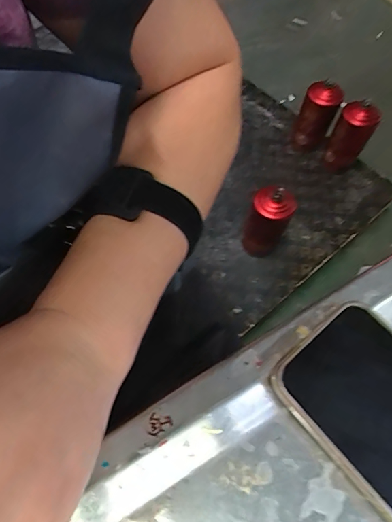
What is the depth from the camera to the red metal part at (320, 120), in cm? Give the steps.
Edges: (329, 81), (304, 151)
True span across the line of sight ≈ 17.7 cm
Span in the image = √((329 − 304)² + (151 − 81)²) = 74 px
Focal length ≈ 380 px
Depth = focal length × true span / span in the image = 380 × 17.7 / 74 = 90.9 cm
